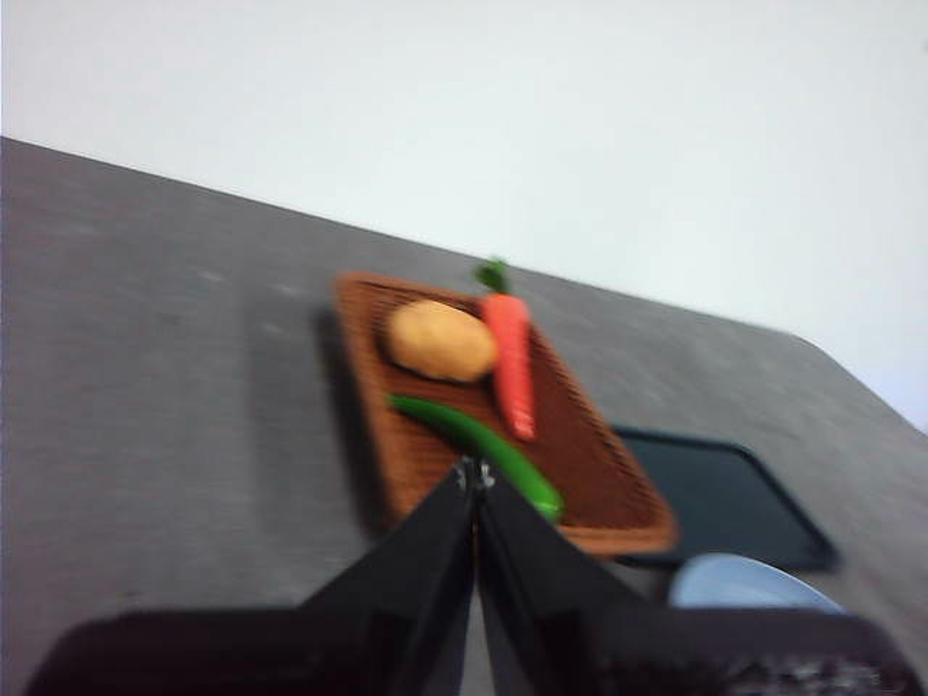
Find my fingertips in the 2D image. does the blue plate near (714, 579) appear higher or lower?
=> lower
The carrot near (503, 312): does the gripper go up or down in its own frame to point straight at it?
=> down
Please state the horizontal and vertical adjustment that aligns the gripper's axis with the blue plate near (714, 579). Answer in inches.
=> 6.8 right and 9.9 down
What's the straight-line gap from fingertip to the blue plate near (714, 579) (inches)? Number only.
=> 16.1
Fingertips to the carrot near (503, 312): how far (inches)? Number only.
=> 17.7
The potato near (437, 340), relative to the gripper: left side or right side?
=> left
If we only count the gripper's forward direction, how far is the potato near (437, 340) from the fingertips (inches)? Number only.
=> 14.8
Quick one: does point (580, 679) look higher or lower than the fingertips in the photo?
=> lower
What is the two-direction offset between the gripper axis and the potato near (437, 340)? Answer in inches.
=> 1.2 left and 4.1 down
